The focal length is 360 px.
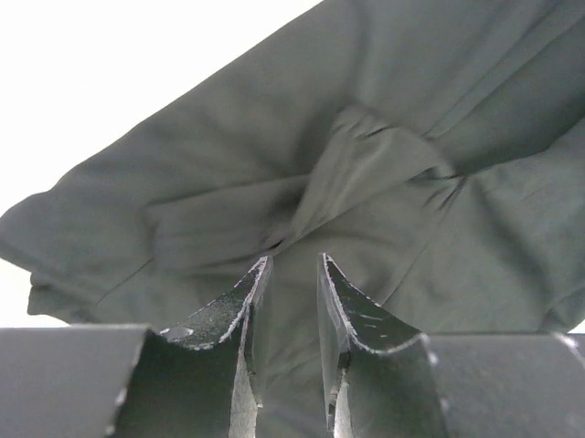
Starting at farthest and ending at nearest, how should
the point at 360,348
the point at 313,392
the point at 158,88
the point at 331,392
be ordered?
1. the point at 313,392
2. the point at 158,88
3. the point at 331,392
4. the point at 360,348

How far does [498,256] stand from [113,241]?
0.700 feet

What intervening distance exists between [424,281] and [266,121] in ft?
0.410

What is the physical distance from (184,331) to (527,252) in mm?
205

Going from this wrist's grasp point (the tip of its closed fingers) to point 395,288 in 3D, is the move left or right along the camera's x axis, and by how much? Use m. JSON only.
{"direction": "right", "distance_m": 0.057}

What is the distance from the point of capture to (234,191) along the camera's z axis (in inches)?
7.35

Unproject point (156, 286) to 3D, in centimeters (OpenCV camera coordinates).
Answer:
(-7.6, 3.6, 19.3)

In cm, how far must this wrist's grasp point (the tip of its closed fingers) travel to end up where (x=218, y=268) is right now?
6.1

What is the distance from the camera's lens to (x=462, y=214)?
0.652 ft

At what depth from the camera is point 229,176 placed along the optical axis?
7.29 inches

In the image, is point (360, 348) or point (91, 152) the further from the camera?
point (91, 152)

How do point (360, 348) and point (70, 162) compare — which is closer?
point (360, 348)

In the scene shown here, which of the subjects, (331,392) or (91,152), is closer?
(331,392)

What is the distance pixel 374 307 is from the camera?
95mm

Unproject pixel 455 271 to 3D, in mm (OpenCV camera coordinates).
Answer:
(91, 29, 205)

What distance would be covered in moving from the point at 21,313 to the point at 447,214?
0.779 feet

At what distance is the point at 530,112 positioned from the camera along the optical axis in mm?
191

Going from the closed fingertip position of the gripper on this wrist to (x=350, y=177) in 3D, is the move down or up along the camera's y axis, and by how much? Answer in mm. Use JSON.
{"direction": "up", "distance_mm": 41}

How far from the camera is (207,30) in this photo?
0.172 meters

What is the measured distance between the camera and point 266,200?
188 mm

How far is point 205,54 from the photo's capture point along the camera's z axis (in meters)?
0.173

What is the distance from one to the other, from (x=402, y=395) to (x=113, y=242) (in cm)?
17.9

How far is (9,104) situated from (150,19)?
79mm

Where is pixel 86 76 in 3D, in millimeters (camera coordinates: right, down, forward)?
(-102, -70, 171)

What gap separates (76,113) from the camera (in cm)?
17.4

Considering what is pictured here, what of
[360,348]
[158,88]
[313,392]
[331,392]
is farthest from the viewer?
[313,392]

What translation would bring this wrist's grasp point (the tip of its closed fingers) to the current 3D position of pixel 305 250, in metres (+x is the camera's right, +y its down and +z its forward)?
(0.006, -0.002, 0.046)
